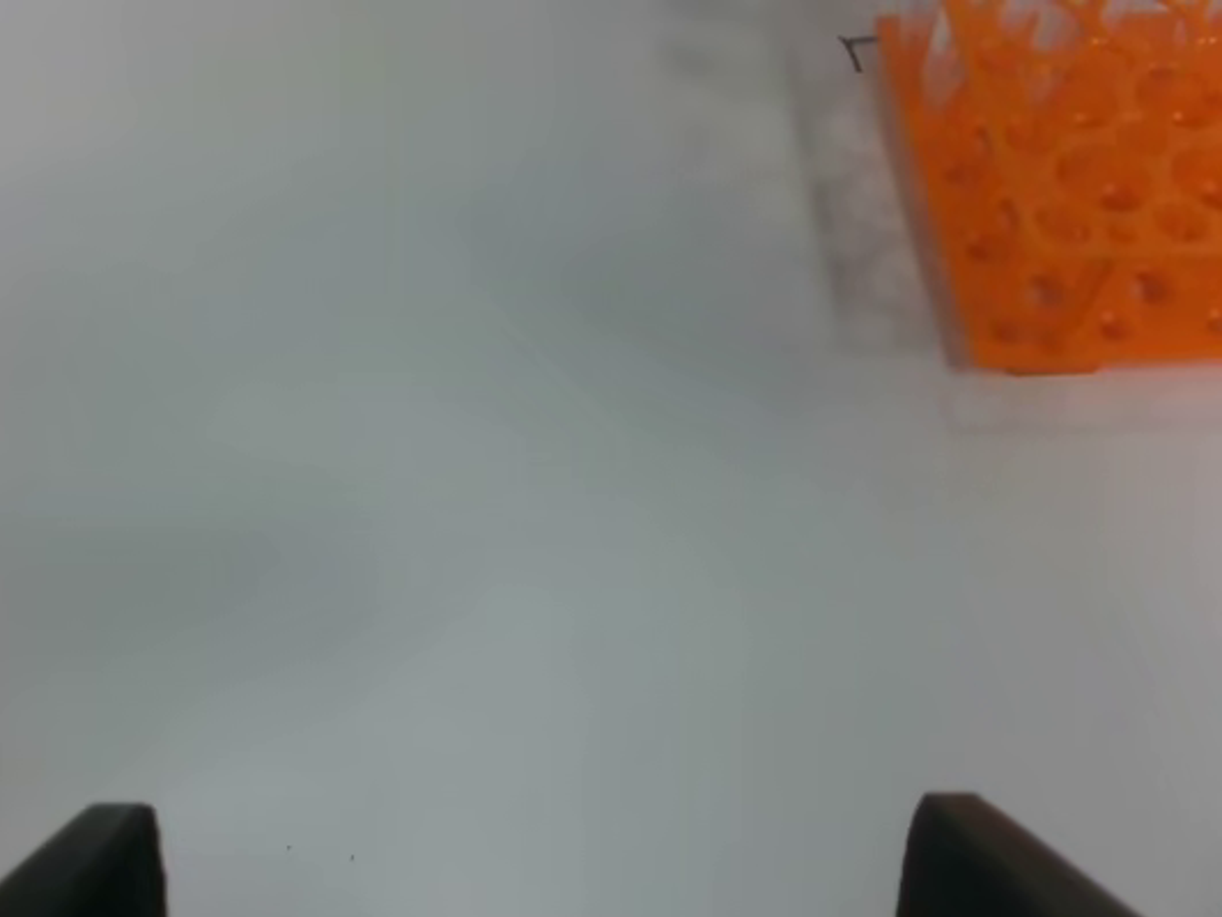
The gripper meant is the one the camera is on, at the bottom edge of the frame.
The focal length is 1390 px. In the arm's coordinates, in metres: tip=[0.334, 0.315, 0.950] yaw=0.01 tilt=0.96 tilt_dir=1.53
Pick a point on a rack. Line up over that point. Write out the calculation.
Rack: at (1073, 185)
Spot straight below the gripper: below the picture
Error right in the picture ≈ 0.189 m
Error up in the picture ≈ 0.286 m
Picture right, in the arm's axes = (cos(yaw), sin(yaw)) = (cos(0.01), sin(0.01)) = (1.000, 0.010)
Picture up, in the arm's axes = (-sin(yaw), cos(yaw)) = (-0.010, 1.000)
Move = error right × picture right + error up × picture up = 0.189 × (1.000, 0.010) + 0.286 × (-0.010, 1.000) = (0.186, 0.288) m
Target = tip + move = (0.334, 0.315) + (0.186, 0.288) = (0.520, 0.603) m
Distance to move = √(0.186² + 0.288²) = 0.343 m
Already lined up (within 0.02 m)? 0.343 ≥ 0.02, so no
